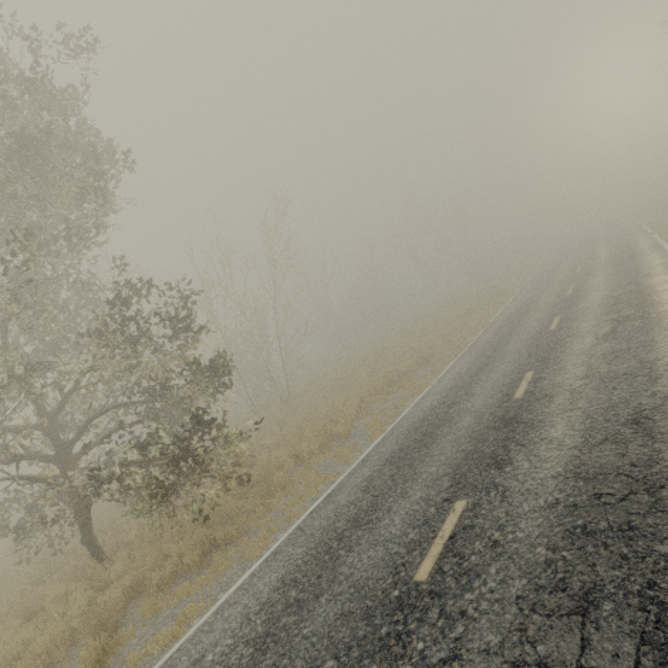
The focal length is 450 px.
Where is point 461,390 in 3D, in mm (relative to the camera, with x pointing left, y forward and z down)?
(-3490, 12986, 1611)

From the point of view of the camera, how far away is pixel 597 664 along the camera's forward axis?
3.69m

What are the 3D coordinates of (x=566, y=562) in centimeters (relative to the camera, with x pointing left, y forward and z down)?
(-240, 489, 239)

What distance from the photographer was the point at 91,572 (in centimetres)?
1095

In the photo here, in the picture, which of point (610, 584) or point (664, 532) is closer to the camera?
point (610, 584)

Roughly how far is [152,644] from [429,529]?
4923 mm

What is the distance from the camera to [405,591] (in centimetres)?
539

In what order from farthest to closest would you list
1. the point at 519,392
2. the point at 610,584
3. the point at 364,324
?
the point at 364,324 → the point at 519,392 → the point at 610,584

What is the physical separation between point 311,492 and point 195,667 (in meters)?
5.13

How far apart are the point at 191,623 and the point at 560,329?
42.4 ft

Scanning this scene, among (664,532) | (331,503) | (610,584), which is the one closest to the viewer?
(610,584)

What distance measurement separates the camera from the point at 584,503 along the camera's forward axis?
5.73 meters

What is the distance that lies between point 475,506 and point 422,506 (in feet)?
3.06

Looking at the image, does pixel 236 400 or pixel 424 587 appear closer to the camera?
pixel 424 587

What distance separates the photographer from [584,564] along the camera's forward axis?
4760mm

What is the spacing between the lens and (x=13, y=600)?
1126 centimetres

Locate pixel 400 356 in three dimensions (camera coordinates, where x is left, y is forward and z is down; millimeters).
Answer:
(-3402, 24458, 1251)

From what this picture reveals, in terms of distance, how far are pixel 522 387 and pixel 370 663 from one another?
304 inches

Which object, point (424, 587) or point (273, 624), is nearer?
point (424, 587)

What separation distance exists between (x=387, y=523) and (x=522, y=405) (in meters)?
4.20
